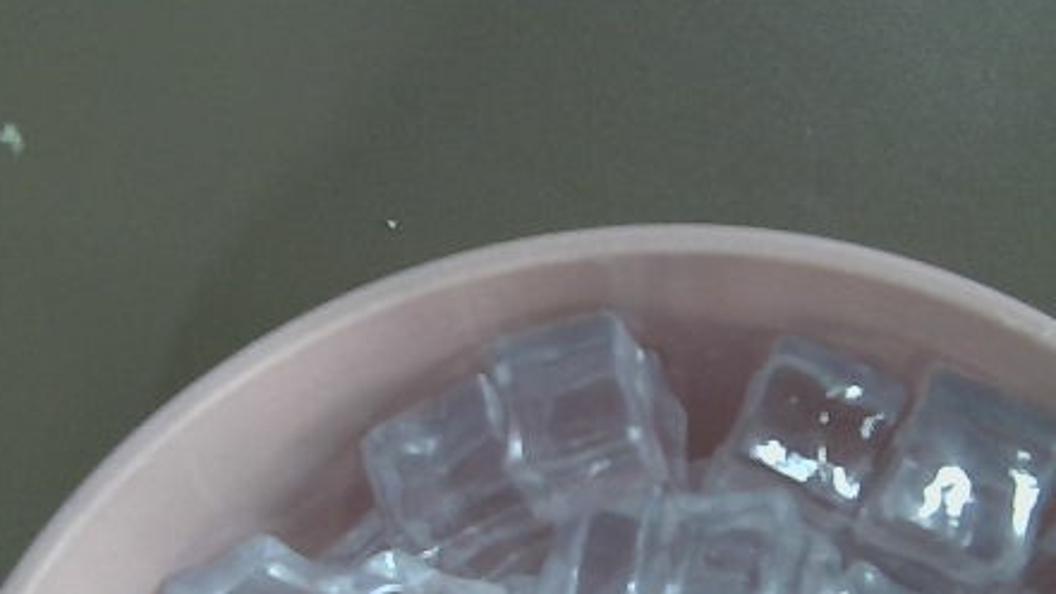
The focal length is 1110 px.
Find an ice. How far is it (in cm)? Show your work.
Location: (970, 473)
Edge pixels: (919, 584), (1007, 395)
Span in pixels = sqrt((1007 - 919)**2 + (584 - 395)**2) = 208 px
Real span ~ 3.2 cm
Distance from the camera = focal length * real span / span in pixels = 1110 * 3.2 / 208 = 17.1 cm
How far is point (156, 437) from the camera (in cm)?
13.6
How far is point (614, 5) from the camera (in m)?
0.232
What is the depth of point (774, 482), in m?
0.165
